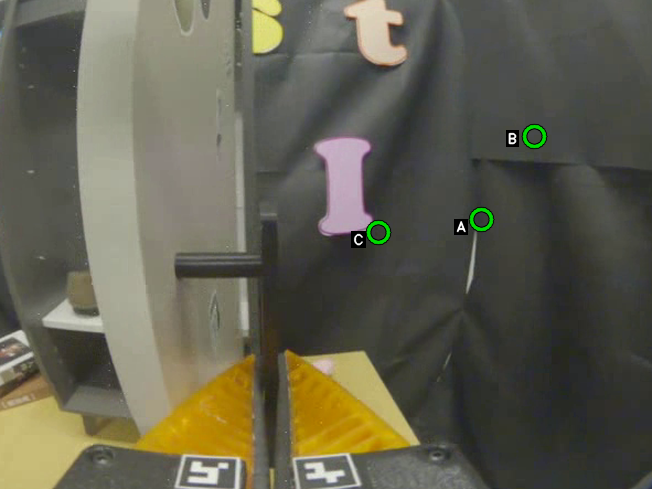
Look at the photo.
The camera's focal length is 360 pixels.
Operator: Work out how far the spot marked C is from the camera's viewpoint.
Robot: 1.088 metres
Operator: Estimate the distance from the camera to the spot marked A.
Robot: 1.092 metres
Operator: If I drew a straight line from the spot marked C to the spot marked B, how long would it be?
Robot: 0.566 metres
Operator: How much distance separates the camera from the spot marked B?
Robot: 0.818 metres
